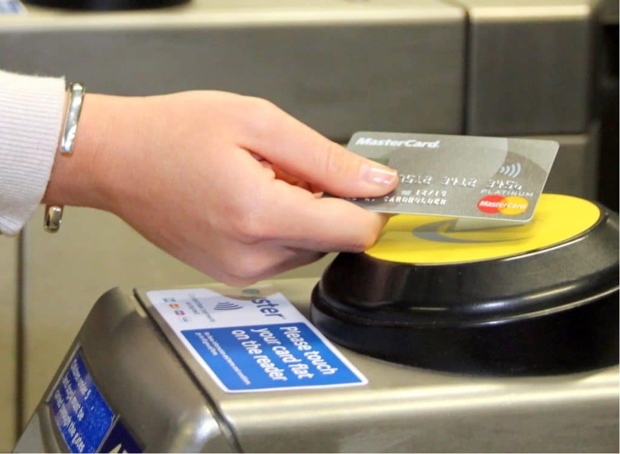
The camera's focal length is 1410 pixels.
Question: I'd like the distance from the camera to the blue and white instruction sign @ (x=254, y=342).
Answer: roughly 55.9 centimetres

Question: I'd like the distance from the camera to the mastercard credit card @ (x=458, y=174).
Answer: roughly 57.3 centimetres

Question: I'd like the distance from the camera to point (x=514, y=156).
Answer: roughly 58.0 centimetres

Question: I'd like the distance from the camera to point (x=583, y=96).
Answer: roughly 82.1 centimetres

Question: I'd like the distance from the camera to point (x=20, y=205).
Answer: roughly 63.5 centimetres

